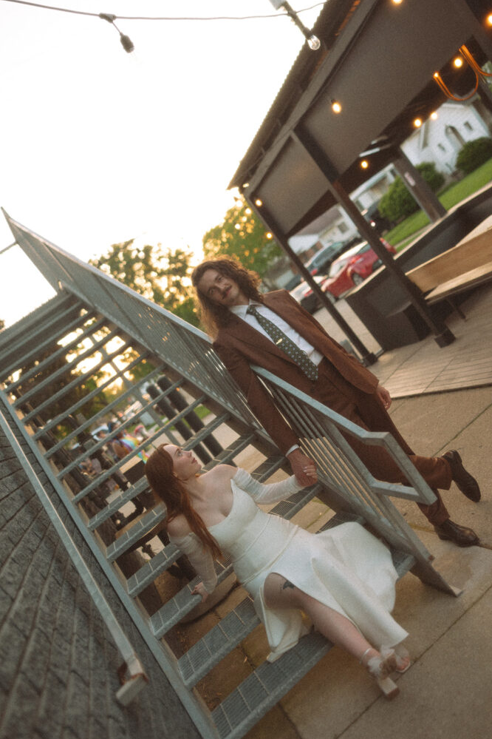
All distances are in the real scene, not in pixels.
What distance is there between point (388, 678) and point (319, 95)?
18.7 feet

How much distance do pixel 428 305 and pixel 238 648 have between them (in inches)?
187

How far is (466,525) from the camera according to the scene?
3.05 meters

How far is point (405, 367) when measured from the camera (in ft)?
21.5

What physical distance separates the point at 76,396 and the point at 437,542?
13023mm

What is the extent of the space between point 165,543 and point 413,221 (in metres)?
25.7

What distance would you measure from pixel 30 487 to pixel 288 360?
6.13 feet

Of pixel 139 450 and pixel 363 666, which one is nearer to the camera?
pixel 363 666

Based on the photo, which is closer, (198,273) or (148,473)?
(148,473)

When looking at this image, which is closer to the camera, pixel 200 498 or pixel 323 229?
pixel 200 498

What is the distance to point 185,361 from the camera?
184 inches

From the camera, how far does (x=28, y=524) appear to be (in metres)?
2.74

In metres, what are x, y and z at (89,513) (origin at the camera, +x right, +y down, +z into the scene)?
(-1.81, 1.66, 6.00)

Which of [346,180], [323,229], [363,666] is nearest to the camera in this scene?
[363,666]

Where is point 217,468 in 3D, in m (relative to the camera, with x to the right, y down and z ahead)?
(-0.15, 0.53, 2.75)

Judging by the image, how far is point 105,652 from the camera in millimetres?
2316

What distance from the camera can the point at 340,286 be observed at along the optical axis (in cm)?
1818

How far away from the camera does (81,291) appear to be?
6.68 m

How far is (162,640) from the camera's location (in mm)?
2927

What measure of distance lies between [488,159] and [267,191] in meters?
22.3

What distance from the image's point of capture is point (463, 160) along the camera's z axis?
2650cm

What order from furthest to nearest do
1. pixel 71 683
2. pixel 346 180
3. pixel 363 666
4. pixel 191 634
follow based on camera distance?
pixel 346 180 > pixel 191 634 > pixel 363 666 > pixel 71 683

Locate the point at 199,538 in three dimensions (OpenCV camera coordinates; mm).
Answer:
(-234, 859, 2634)
